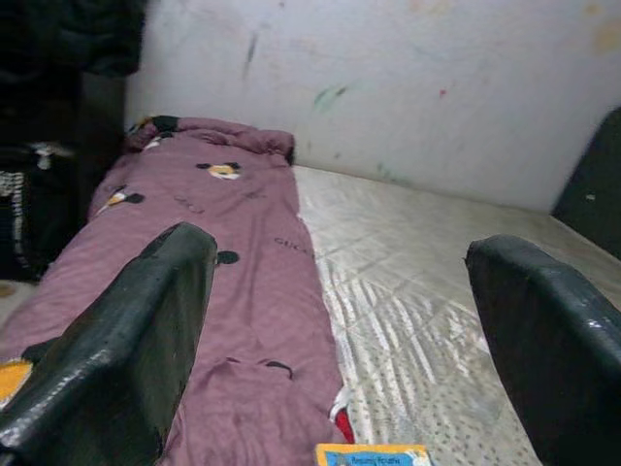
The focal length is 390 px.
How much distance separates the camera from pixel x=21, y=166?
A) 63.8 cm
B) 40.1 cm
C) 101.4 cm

C) 101.4 cm

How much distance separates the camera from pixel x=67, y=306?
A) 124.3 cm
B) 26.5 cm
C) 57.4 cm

C) 57.4 cm

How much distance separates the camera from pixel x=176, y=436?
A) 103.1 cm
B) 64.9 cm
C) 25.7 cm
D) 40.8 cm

D) 40.8 cm

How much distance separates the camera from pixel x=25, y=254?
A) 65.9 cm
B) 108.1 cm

B) 108.1 cm

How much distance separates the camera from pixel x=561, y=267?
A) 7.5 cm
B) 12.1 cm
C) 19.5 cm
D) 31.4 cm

A) 7.5 cm

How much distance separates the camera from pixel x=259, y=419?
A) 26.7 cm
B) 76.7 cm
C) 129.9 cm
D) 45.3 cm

D) 45.3 cm

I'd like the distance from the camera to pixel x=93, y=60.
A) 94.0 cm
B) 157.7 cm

A) 94.0 cm

